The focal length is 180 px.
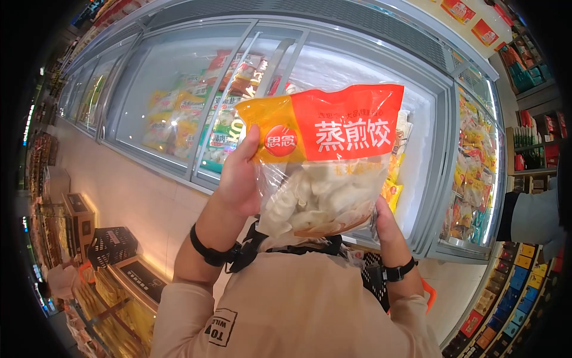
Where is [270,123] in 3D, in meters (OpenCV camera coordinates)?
(-0.032, -0.083, 0.242)

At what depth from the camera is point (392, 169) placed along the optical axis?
0.78m

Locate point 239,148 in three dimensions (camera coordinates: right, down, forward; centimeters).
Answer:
(-6.7, -4.5, 22.1)

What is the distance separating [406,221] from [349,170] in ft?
1.80

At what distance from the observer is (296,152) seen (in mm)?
238

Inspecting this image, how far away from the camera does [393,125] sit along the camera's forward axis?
22.0 centimetres

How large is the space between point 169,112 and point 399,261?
112.0cm

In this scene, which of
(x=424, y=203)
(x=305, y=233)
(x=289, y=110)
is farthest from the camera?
(x=424, y=203)

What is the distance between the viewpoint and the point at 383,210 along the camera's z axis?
1.075 feet

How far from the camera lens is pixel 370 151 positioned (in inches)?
8.71

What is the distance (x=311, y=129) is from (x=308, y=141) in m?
0.02

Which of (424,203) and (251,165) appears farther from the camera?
(424,203)

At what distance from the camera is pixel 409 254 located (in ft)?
1.06

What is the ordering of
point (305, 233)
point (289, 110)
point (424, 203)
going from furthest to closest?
1. point (424, 203)
2. point (305, 233)
3. point (289, 110)

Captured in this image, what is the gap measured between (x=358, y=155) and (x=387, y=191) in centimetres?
61.9

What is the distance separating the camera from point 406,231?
577mm

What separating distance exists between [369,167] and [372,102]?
88 mm

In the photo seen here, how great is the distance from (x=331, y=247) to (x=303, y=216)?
186mm

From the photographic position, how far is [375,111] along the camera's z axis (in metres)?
0.21

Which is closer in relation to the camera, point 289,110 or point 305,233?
point 289,110

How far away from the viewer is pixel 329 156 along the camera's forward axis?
0.748 ft

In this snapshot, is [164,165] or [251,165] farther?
[164,165]

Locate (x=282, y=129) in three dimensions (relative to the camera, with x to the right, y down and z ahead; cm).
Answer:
(-1.4, -7.3, 23.8)
